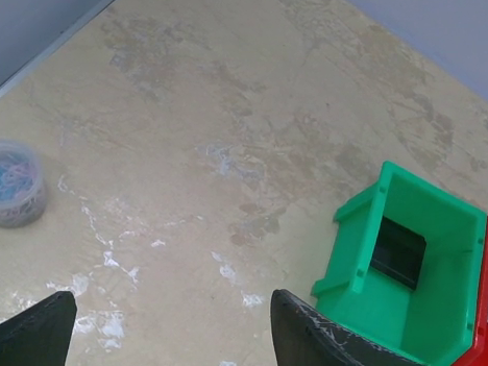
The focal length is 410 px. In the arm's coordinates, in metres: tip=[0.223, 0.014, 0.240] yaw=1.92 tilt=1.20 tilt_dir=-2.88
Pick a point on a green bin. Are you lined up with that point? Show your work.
Green bin: pixel (423, 322)
Where the gripper would land if lowered vertically: (126, 349)
Error right in the picture ≈ 0.289 m
Error up in the picture ≈ 0.027 m
Picture right, in the arm's axes = (cos(yaw), sin(yaw)) = (cos(1.92), sin(1.92)) = (-0.342, 0.940)
Picture up, in the arm's axes = (-sin(yaw), cos(yaw)) = (-0.940, -0.342)
Move = error right · picture right + error up · picture up = 0.289 · (-0.342, 0.940) + 0.027 · (-0.940, -0.342) = (-0.124, 0.262) m
Goal = tip + move = (0.223, 0.014) + (-0.124, 0.262) = (0.099, 0.276) m
Distance to move = √((-0.124)² + 0.262²) = 0.290 m
Lined up (within 0.02 m)? 0.290 ≥ 0.02, so no
